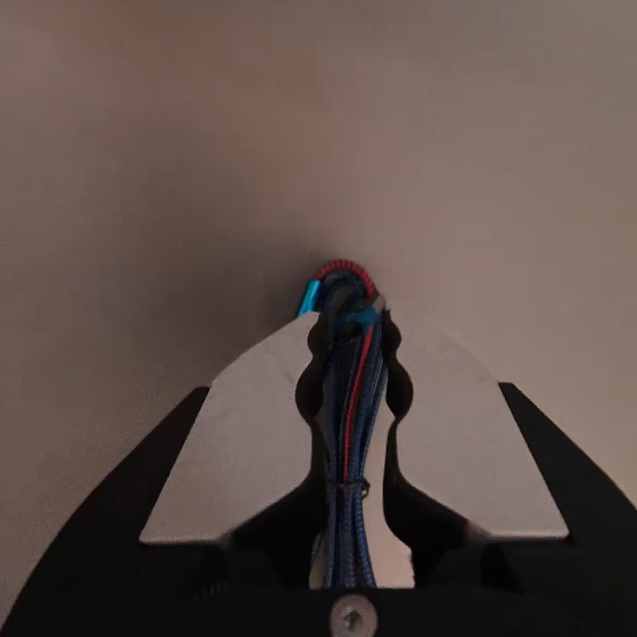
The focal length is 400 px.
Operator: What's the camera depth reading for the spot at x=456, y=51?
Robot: 199 mm.
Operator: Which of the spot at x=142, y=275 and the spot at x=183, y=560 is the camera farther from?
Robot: The spot at x=142, y=275.
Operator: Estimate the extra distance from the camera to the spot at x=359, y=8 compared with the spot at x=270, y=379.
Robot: 102 mm.
